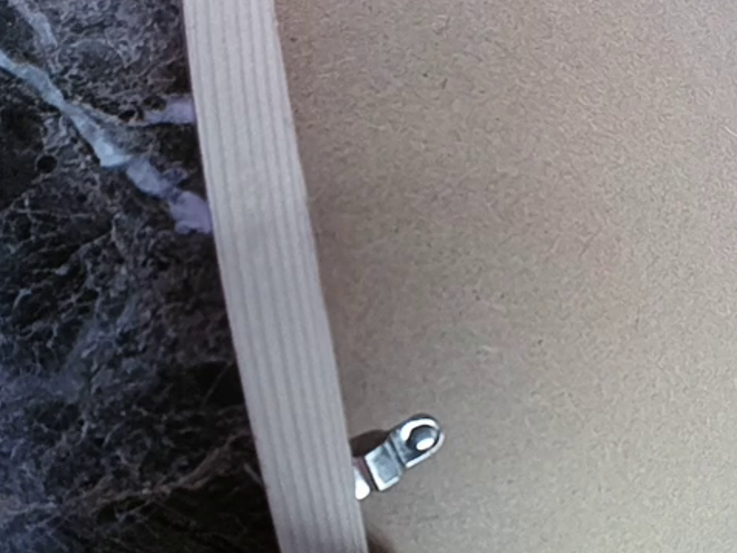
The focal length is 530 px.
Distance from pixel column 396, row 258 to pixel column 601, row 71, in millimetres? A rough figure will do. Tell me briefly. About 70mm.
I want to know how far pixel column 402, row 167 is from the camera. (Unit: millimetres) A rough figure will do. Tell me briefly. Roughly 99mm from the viewpoint.
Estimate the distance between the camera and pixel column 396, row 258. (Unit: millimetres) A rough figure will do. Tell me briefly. Depth: 99mm.
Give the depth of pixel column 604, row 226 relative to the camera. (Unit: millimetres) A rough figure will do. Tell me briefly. 113mm from the camera.
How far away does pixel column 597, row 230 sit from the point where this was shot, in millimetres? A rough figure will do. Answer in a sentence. It's 112mm away.
